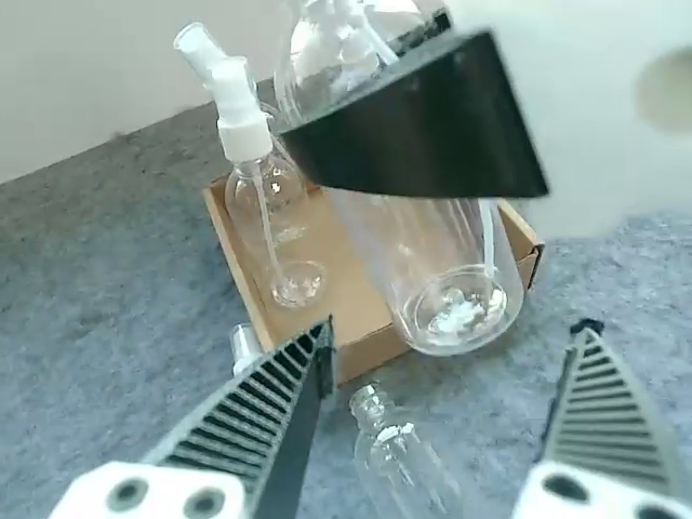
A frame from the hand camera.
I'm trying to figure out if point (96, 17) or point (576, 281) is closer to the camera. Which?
Point (576, 281)

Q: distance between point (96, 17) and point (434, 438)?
394 millimeters

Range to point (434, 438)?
242 millimeters

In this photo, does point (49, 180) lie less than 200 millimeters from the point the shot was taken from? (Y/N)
N

